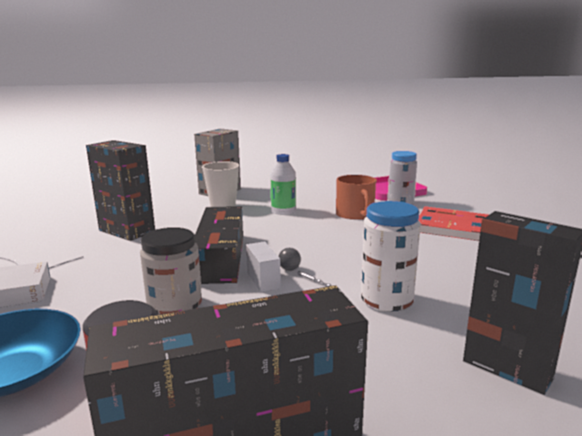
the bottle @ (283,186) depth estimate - 1.047 meters.
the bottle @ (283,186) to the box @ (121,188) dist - 0.337 meters.
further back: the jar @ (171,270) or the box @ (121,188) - The box.
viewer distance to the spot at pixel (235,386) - 0.357 meters.
